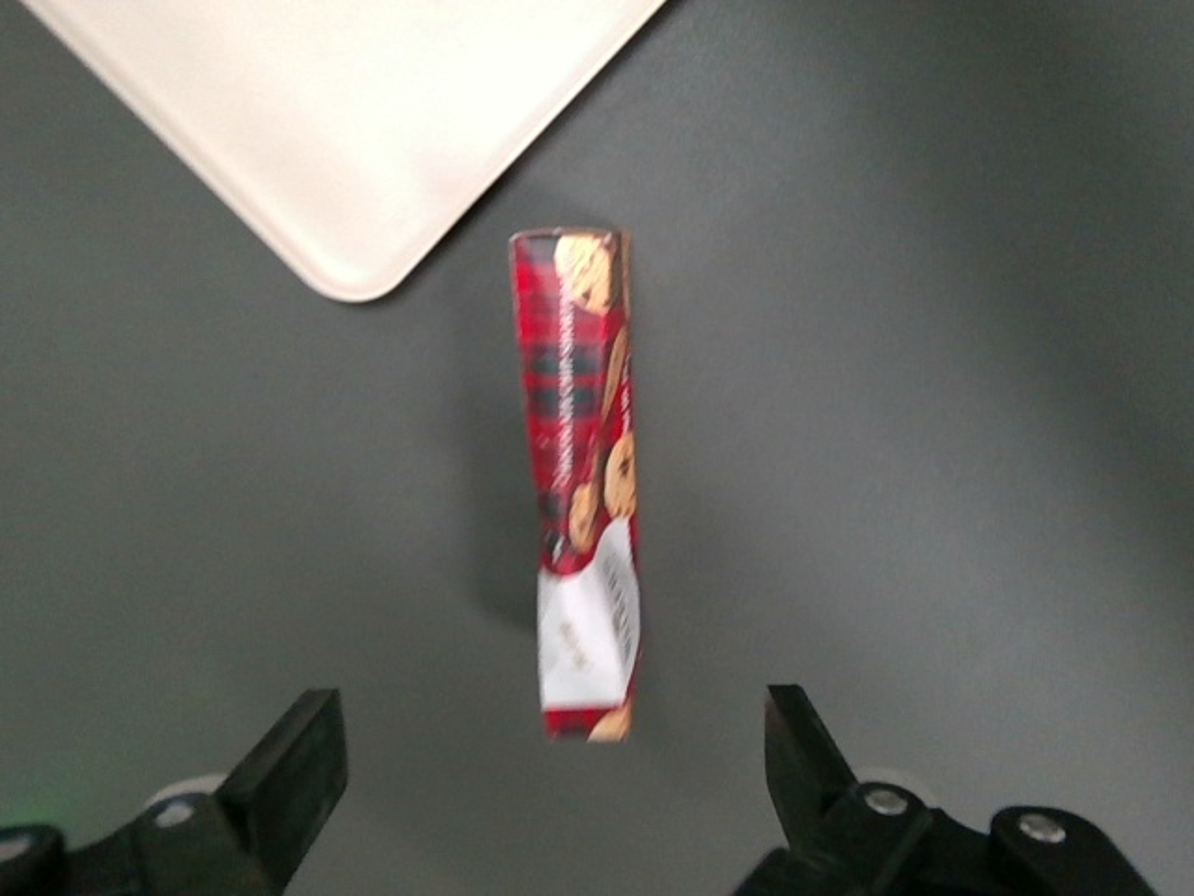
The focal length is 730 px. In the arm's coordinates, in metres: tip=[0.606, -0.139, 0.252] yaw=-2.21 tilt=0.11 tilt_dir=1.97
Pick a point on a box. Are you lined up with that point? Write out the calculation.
Box: pixel (581, 469)
Spot straight below the gripper: (592, 484)
Gap right in the picture: about -0.004 m
Gap up in the picture: about 0.008 m
Picture right, in the arm's axes = (cos(yaw), sin(yaw)) = (cos(-2.21), sin(-2.21)) = (-0.597, -0.803)
Picture up, in the arm's axes = (-sin(yaw), cos(yaw)) = (0.803, -0.597)
Move = gap right * picture right + gap up * picture up = -0.004 * (-0.597, -0.803) + 0.008 * (0.803, -0.597) = (0.009, -0.002) m
Goal = tip + move = (0.606, -0.139) + (0.009, -0.002) = (0.615, -0.141) m
Length of the move = sqrt(0.009^2 + (-0.002)^2) = 0.009 m
Lined up (within 0.02 m)? 0.009 < 0.02, so yes
